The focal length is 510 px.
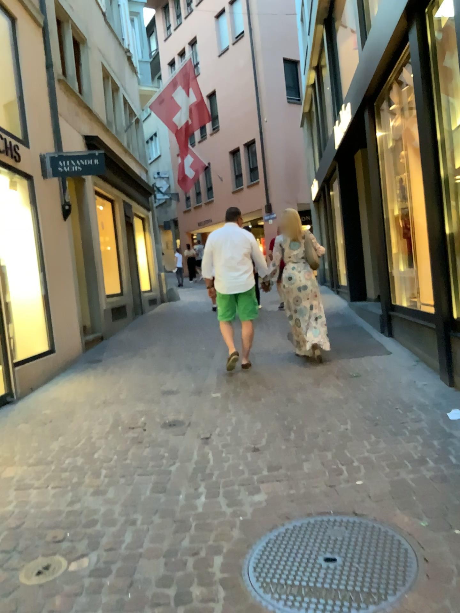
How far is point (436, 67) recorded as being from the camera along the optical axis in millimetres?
4109

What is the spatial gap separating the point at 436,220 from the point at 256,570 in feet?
9.91

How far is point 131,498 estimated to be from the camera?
2.88 meters

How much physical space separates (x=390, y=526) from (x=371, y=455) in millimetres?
762

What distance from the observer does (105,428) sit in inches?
160

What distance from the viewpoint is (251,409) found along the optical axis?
13.9ft

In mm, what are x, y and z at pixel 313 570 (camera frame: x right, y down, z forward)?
(343, 1091, 2076)

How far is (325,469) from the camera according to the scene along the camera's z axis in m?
2.94

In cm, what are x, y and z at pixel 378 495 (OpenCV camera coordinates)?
(75, 98, 258)

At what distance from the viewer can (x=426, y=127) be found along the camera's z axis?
13.5ft

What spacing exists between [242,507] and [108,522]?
2.28ft

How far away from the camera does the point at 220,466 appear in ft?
10.4

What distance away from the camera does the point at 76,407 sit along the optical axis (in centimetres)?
469

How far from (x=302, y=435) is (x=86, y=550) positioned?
63.9 inches

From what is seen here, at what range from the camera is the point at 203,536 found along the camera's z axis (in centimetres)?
242

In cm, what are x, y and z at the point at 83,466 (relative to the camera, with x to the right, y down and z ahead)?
(-95, 109, 335)
